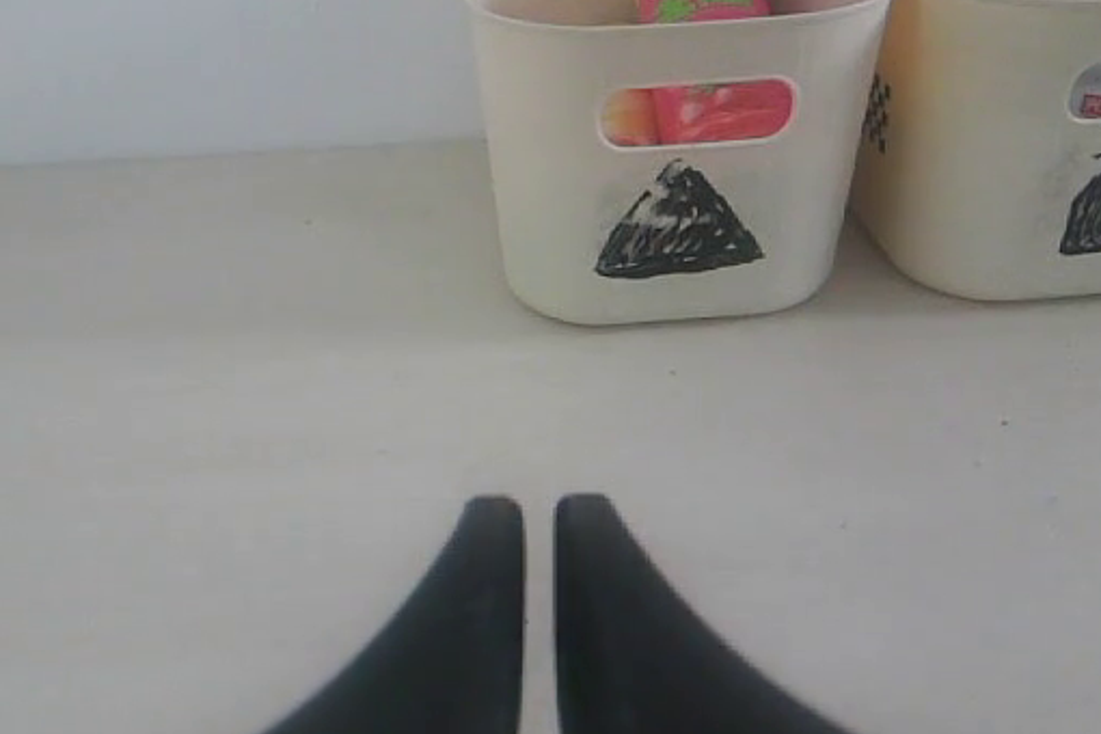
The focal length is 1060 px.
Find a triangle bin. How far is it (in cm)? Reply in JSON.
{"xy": [549, 178], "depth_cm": 43.8}
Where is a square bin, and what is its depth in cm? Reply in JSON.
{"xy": [981, 158], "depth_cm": 45.2}
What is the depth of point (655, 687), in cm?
7.4
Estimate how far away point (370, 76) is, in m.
0.661
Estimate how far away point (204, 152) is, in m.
0.680
